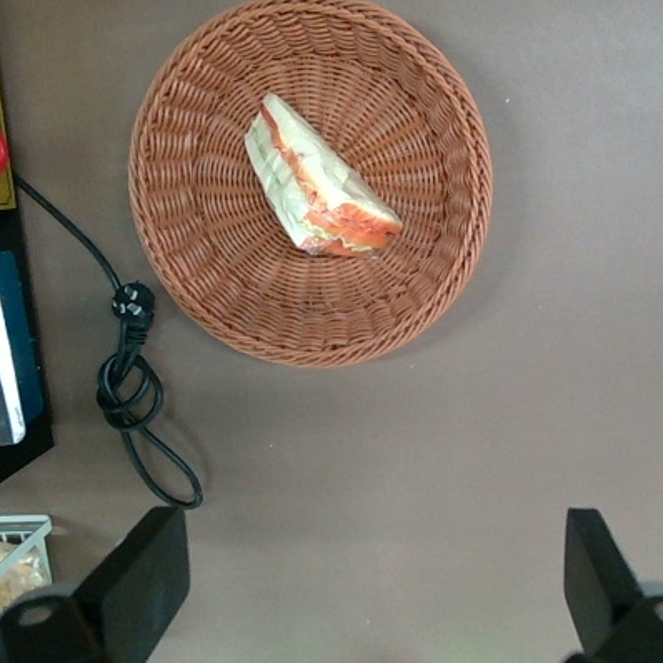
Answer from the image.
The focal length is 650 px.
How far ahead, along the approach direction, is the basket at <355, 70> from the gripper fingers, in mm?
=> 400
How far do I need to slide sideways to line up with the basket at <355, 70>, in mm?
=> left 46
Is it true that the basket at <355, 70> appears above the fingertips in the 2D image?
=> yes
